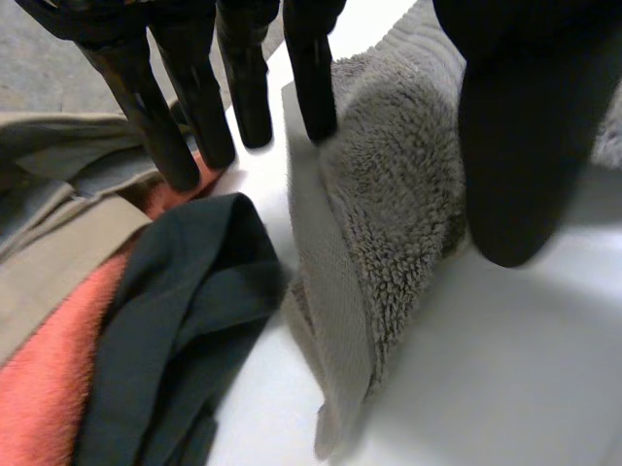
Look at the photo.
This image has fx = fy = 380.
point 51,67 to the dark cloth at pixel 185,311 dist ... 0.446 m.
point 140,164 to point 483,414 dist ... 0.237 m.
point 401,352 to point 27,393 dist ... 0.154 m.
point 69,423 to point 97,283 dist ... 0.069 m.
